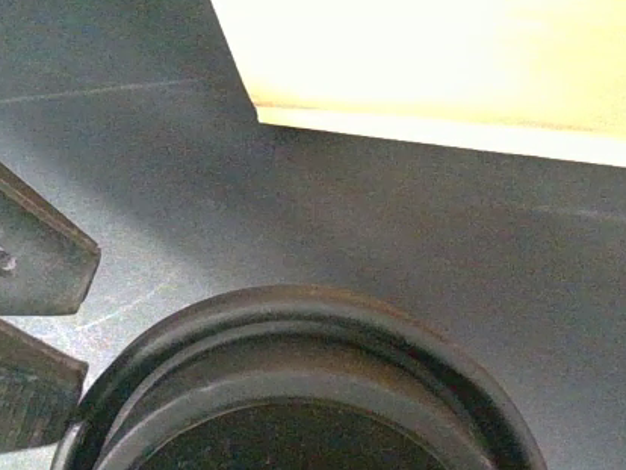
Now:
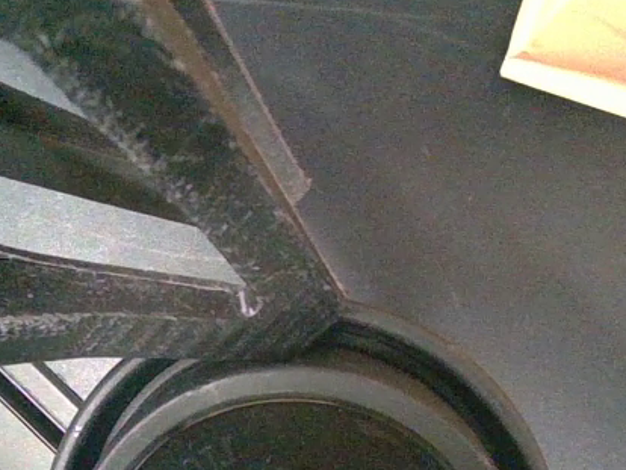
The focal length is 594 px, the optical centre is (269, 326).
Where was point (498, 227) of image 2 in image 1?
[292, 263]
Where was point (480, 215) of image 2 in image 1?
[273, 254]
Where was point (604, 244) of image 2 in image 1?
[396, 262]
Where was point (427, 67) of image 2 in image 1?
[200, 125]
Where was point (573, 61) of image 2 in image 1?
[303, 102]
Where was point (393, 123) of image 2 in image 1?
[179, 182]
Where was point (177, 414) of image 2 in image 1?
moved
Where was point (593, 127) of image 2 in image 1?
[365, 153]
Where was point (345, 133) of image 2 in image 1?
[137, 200]
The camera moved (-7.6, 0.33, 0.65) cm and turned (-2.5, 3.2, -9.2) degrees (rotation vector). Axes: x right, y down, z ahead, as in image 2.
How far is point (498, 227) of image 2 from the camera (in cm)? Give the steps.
In image 1: (292, 263)
Lens distortion: small
Without the rotation = (292, 263) rotated by (2.5, -3.2, 9.2) degrees = (271, 239)
Parallax in x = 271 − 498 = -227 px
Pixels from centre = 271 − 269 = 2 px
Depth = (focal length × move right − pixels from centre × move ahead) / parallax = (594 × (-7.6) − 2 × 0.65) / (-227) = (-4514.4 − 1.3) / (-227) = -4515.7 / (-227) = 19.9 cm
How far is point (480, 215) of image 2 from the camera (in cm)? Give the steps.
In image 1: (273, 254)
Lens distortion: small
Without the rotation = (273, 254) rotated by (2.5, -3.2, 9.2) degrees = (253, 227)
Parallax in x = 253 − 480 = -227 px
Pixels from centre = 253 − 269 = -16 px
Depth = (focal length × move right − pixels from centre × move ahead) / parallax = (594 × (-7.6) − (-16) × 0.65) / (-227) = (-4514.4 − (-10.4)) / (-227) = -4504 / (-227) = 19.8 cm
